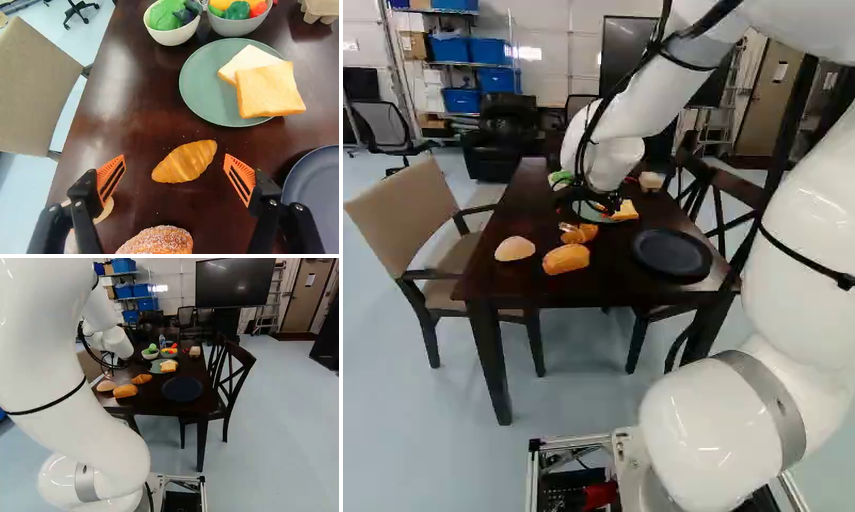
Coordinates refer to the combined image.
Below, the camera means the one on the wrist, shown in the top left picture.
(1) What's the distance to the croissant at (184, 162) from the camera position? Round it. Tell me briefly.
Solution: 0.23 metres from the camera.
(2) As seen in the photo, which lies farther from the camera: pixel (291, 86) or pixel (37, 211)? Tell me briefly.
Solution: Pixel (37, 211), I'd say.
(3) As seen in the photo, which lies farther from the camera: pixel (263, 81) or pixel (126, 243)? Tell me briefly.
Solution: It would be pixel (263, 81).
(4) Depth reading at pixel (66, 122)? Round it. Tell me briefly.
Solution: That's 1.25 metres.
